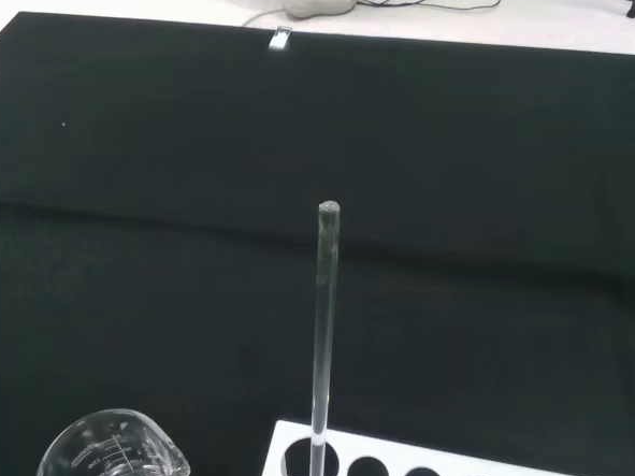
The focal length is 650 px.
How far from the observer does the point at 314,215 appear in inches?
23.18

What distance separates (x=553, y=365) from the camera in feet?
1.577

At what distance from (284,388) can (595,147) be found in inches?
15.40

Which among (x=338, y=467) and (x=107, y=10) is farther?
(x=107, y=10)

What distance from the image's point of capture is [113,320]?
1.690ft

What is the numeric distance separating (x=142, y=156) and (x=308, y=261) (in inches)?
8.50

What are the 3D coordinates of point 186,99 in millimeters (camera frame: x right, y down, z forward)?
(-141, -150, 710)

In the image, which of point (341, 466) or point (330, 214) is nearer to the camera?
point (330, 214)

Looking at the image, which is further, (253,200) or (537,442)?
(253,200)

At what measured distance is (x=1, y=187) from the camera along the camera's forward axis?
622 mm

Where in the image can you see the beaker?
[106,466]

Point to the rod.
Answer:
[323, 336]

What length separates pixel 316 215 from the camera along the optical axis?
589 mm

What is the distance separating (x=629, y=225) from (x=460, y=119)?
194 mm

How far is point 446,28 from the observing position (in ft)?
7.197

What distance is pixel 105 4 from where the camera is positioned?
2.328 metres

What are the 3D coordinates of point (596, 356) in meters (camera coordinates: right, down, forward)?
(0.204, 0.087, 0.486)

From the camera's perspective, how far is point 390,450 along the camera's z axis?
1.137 ft

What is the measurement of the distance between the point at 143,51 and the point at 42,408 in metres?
0.461
